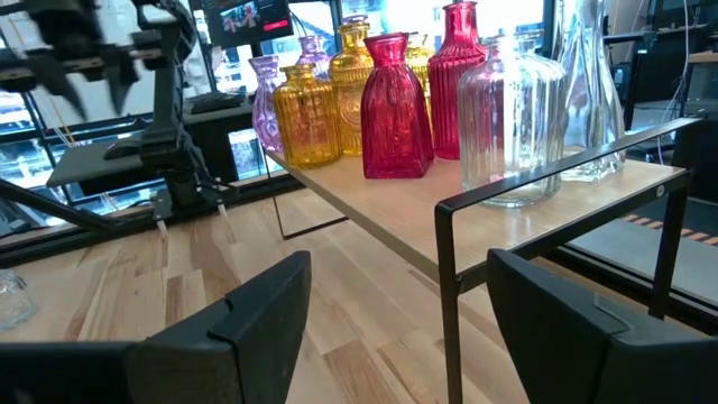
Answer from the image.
Q: Work out how long the yellow vase at pixel [305, 108] is. [meters] No need to be exact.
A: 0.10
Q: 0.03 metres wide hole, the yellow vase at pixel [305, 108] pass or not
A: No.
Q: Grasp planning: width of the red vase at pixel [397, 156] (meters)? No need to be exact.
A: 0.05
